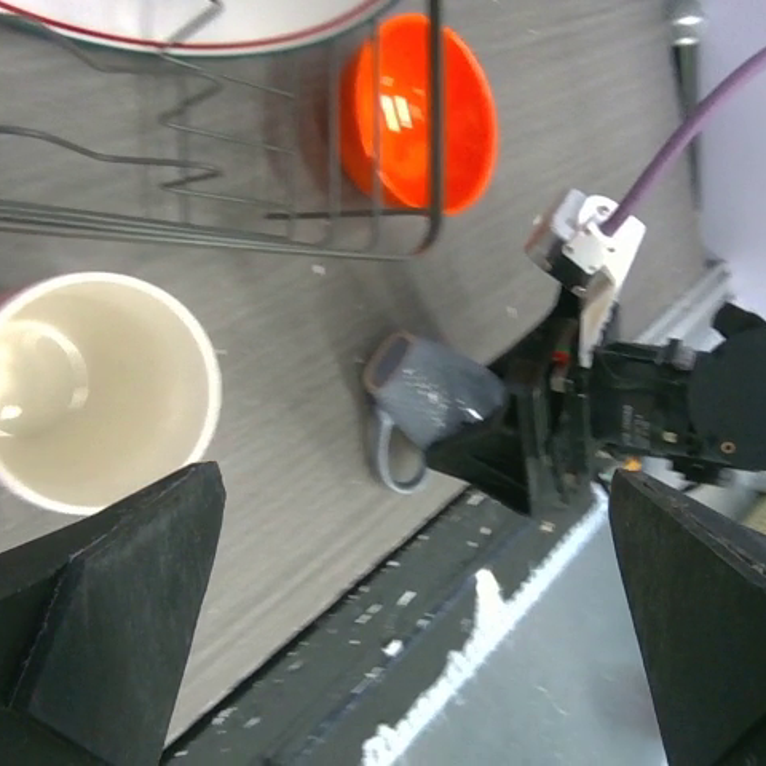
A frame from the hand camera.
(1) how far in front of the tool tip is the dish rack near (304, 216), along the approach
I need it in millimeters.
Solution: About 225 mm
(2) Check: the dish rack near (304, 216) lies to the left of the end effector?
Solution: Yes
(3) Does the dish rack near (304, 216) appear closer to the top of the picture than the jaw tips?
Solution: Yes
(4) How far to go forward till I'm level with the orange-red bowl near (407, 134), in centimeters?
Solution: About 30.2 cm
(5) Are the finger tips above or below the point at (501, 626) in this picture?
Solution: Above
